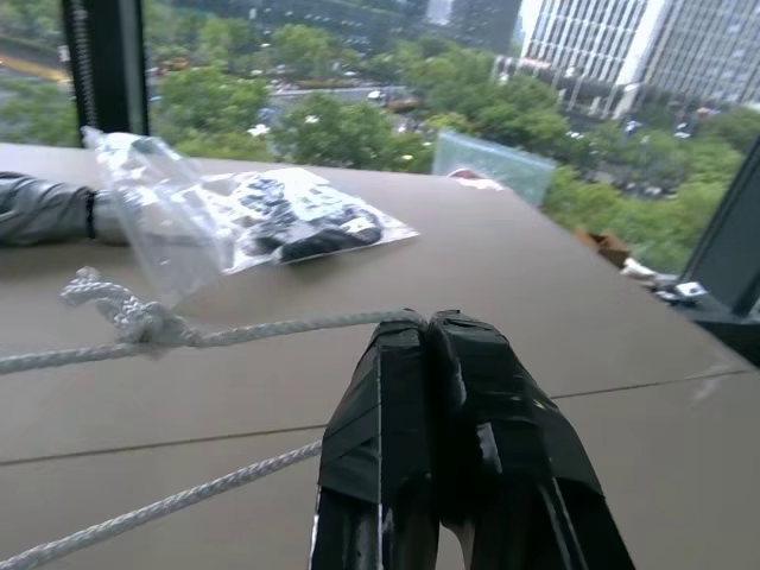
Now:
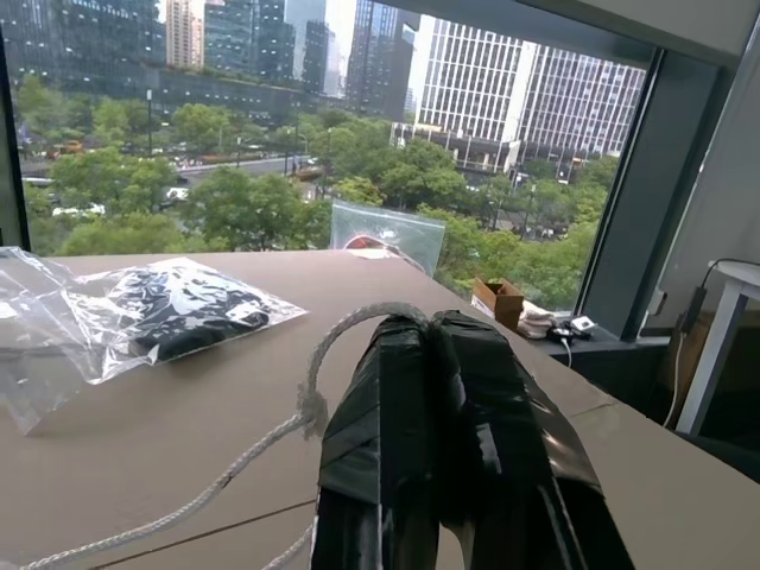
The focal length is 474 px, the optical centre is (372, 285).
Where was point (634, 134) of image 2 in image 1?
out of view
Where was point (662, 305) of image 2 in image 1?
out of view
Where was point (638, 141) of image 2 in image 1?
out of view
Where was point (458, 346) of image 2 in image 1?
on the gripper
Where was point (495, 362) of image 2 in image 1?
on the gripper
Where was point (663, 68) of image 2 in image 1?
out of view
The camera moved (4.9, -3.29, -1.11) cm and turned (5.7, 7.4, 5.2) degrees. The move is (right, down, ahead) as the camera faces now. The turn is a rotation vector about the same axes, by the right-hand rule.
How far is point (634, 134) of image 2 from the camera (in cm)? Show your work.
In image 1: out of view, so can't triangulate
Depth by eye ≈ 122.4 cm
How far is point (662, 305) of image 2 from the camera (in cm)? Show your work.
In image 1: out of view, so can't triangulate
Depth by eye ≈ 123.8 cm
